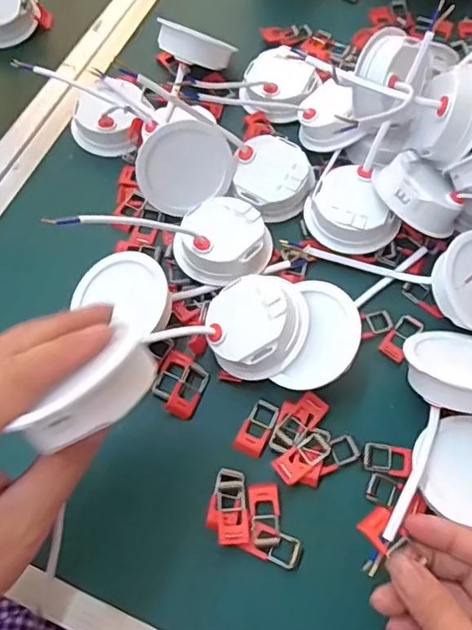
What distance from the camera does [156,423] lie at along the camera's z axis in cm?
37.3

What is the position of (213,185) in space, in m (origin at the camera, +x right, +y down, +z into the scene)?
(-0.017, -0.100, 0.431)

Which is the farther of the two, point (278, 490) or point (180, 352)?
point (180, 352)

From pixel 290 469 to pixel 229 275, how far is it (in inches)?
5.43

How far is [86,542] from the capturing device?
0.342m

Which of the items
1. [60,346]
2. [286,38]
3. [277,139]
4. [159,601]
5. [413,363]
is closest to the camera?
[60,346]

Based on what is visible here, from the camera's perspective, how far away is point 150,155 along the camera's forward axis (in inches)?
16.02

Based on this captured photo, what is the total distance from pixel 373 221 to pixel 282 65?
0.181 meters

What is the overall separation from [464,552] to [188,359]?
0.201m

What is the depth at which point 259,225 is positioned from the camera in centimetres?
40.8

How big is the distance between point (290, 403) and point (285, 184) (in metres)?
0.170

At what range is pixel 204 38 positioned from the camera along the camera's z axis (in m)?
0.477

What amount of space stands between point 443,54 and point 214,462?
0.363m

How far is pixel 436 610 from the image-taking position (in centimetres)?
26.7

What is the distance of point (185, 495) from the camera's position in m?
0.352

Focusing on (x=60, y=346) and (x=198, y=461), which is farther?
(x=198, y=461)

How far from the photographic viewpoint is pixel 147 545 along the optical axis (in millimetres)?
341

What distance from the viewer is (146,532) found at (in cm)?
34.4

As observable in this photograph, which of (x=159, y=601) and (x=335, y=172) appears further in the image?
(x=335, y=172)

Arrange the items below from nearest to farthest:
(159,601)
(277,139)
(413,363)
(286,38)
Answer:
(159,601), (413,363), (277,139), (286,38)

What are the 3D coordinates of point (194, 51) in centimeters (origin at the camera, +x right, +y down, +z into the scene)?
(-3.5, -22.6, 47.6)

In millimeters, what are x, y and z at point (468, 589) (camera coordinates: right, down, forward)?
(118, 140, 290)

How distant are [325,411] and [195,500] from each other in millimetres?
100
